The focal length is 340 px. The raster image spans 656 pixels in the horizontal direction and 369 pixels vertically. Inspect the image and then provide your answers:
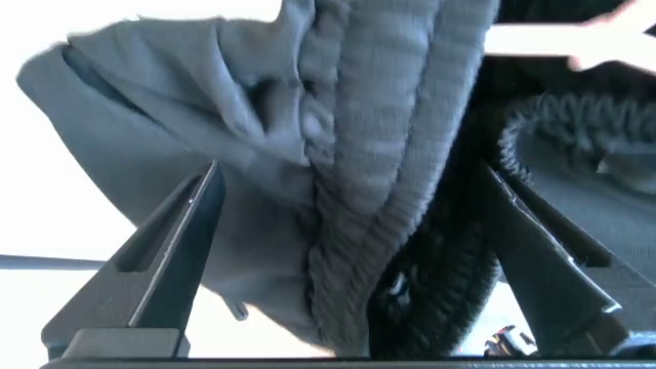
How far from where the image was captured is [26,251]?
50.2 centimetres

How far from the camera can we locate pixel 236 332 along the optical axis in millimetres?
1079
